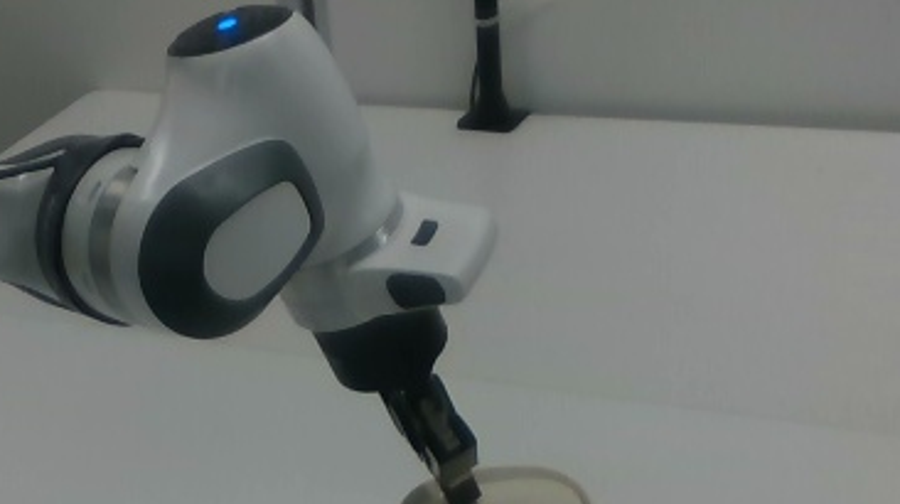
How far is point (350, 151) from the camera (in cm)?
79.7
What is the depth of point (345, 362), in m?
0.875
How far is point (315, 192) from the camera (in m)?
0.791
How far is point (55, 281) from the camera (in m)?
0.814
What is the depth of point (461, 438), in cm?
88.0
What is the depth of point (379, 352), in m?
0.864
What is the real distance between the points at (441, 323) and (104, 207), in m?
0.229
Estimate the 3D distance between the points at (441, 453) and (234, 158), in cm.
23.0
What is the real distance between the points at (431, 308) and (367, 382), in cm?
5.7
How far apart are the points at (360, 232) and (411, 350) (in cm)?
8.8
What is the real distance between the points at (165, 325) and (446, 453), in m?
0.207
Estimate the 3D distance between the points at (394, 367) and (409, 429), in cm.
6.0
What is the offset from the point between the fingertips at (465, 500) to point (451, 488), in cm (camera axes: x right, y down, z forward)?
-1.3, -0.9, -2.7
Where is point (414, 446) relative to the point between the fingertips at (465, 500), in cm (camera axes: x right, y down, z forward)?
-3.9, -3.6, -5.5
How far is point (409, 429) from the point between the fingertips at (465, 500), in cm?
8.9
